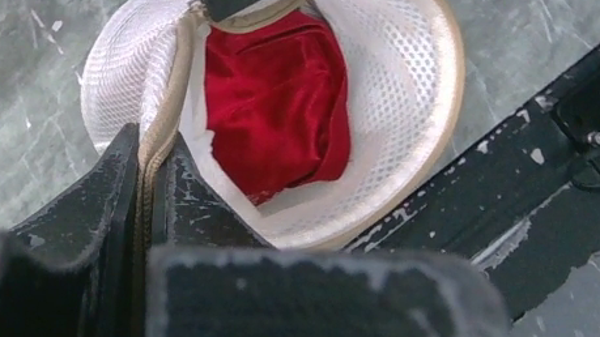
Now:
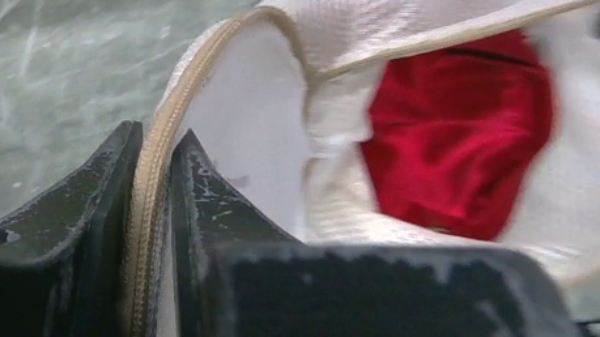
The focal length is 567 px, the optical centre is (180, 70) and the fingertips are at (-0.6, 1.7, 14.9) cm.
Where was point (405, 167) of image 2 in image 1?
[260, 140]
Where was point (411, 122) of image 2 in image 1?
[245, 103]
